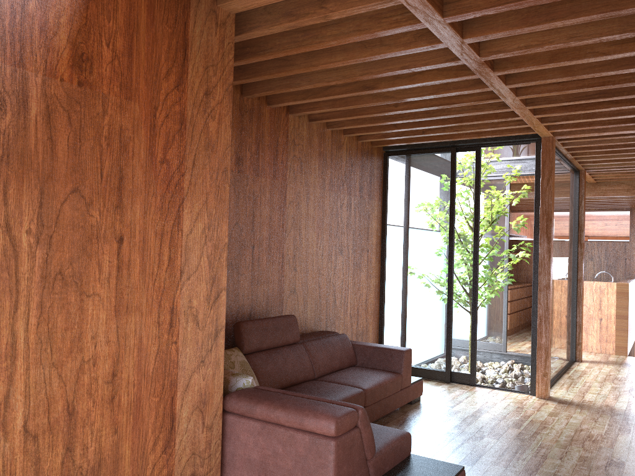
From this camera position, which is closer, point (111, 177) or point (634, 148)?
point (111, 177)

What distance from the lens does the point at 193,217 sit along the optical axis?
231 centimetres

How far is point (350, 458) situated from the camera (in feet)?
7.60

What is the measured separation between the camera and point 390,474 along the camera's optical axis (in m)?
2.60

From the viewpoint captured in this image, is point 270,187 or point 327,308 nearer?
point 270,187

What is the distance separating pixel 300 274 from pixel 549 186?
232 centimetres

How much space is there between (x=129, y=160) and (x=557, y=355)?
4997 millimetres

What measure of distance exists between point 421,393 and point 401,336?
1.01 meters

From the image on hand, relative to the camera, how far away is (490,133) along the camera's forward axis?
4859 mm

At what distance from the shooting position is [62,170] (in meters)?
1.81

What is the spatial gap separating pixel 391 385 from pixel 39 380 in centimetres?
279

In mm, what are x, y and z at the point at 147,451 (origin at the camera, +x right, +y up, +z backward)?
(-691, -812, -2120)

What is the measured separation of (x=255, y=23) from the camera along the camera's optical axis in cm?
269

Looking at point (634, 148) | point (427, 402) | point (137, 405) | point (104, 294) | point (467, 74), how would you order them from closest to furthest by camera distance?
point (104, 294) → point (137, 405) → point (467, 74) → point (427, 402) → point (634, 148)

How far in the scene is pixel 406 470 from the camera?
265 cm

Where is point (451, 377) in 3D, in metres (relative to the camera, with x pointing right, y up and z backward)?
(1.20, -1.31, -5.29)

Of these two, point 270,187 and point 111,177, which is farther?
point 270,187

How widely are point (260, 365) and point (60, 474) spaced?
1.77m

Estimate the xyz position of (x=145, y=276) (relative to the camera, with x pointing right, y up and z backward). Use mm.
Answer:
(-692, -134, -2100)

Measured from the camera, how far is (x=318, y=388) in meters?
3.66

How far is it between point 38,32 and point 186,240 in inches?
36.0

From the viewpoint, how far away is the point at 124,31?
6.57 ft

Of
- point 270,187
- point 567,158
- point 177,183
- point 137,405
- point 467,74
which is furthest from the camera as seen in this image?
point 567,158
